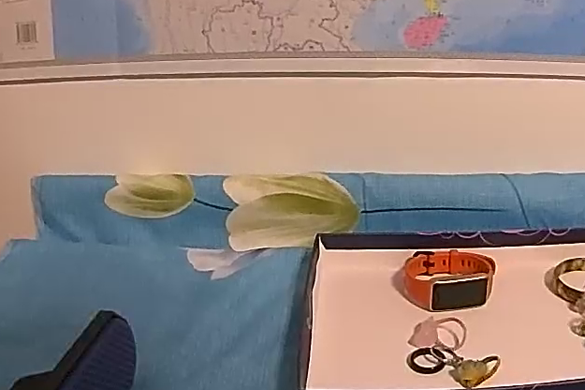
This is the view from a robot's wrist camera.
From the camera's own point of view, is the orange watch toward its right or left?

Right.

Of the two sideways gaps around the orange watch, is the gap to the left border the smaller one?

No.

